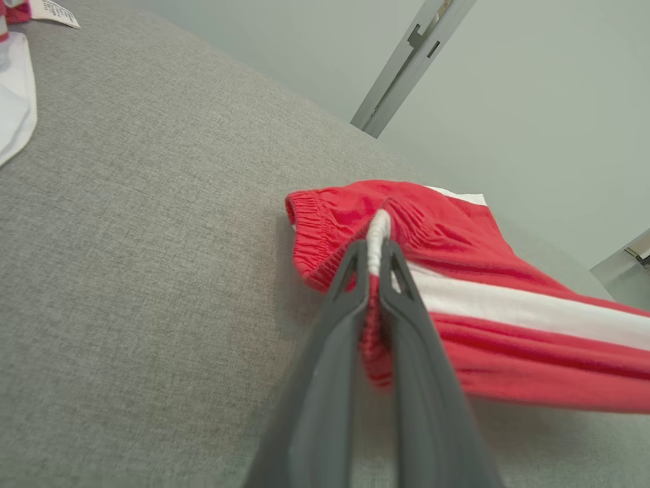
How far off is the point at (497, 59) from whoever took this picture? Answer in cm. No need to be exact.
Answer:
64 cm
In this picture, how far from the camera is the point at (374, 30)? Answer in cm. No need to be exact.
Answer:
62 cm
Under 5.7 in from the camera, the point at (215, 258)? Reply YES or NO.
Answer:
NO
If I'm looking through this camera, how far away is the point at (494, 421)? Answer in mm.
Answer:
215 mm
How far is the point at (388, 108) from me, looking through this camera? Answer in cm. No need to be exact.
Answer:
72 cm
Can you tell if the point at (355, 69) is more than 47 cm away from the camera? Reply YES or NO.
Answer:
YES
